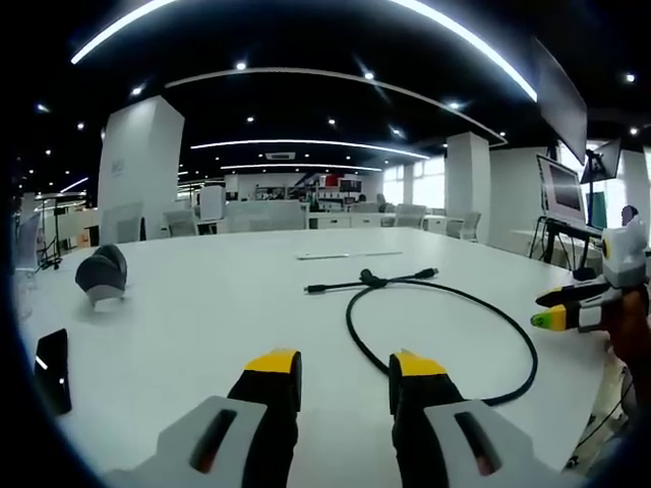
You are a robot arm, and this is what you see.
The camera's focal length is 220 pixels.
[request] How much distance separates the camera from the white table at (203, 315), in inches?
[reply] It's 9.2 in away.
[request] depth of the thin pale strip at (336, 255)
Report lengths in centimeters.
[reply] Roughly 56.1 cm.
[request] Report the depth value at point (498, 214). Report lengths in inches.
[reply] Estimated at 166.3 in.
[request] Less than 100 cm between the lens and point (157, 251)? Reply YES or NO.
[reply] YES
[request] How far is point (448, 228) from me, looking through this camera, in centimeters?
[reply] 316.3 cm from the camera.
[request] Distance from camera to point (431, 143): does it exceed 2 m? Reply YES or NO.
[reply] YES
